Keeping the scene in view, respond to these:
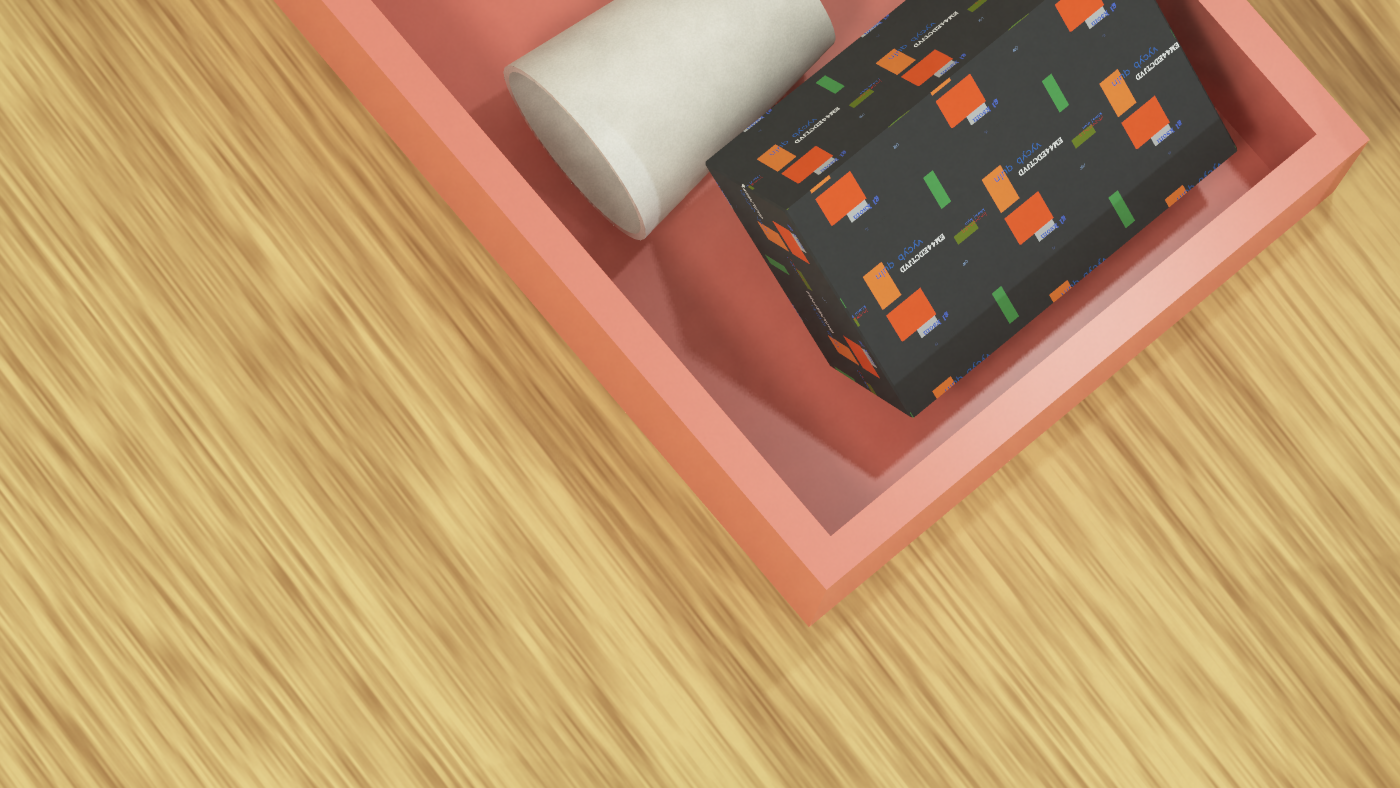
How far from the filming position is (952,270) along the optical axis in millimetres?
1971

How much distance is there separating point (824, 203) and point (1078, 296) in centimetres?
15.0

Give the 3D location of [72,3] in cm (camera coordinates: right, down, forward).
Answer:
(-23.4, -14.6, 205.0)

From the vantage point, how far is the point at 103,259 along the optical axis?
203.0cm

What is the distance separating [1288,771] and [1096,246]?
206 millimetres

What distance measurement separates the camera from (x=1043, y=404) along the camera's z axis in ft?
6.440

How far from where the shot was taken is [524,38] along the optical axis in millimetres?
2055

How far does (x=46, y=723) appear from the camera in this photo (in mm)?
1991

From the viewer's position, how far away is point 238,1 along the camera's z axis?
6.741ft

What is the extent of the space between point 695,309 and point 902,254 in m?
0.109

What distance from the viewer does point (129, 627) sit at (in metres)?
2.001

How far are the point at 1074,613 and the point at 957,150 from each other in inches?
7.33

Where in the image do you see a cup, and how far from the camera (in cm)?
[660,93], 197.5 cm

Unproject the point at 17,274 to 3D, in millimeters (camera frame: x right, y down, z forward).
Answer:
(-251, -44, 2027)

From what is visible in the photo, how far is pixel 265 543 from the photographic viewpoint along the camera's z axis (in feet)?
6.596
